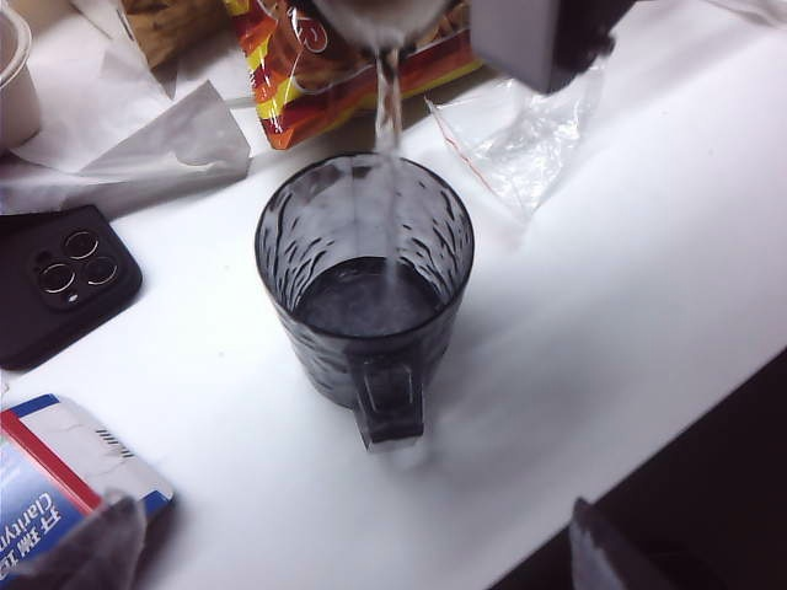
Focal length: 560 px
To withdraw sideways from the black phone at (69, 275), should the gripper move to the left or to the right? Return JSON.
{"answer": "right"}
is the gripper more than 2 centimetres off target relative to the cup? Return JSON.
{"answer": true}
